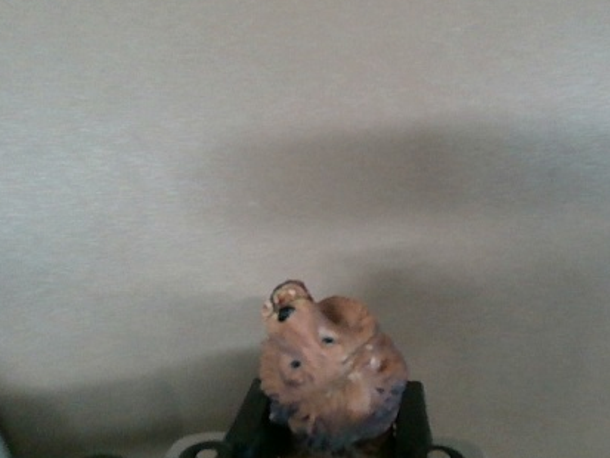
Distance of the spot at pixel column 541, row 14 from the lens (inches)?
I'd estimate 7.2 inches.

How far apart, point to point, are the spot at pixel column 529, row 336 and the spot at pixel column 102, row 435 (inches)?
Roughly 5.8 inches.

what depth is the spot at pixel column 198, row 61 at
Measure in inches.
Looks like 7.3 inches.

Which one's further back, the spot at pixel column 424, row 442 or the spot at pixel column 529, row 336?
The spot at pixel column 529, row 336 is further.

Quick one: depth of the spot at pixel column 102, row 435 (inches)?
Depth: 7.8 inches.

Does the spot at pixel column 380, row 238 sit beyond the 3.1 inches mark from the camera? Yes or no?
Yes.

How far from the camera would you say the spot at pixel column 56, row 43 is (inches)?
Approximately 7.3 inches.

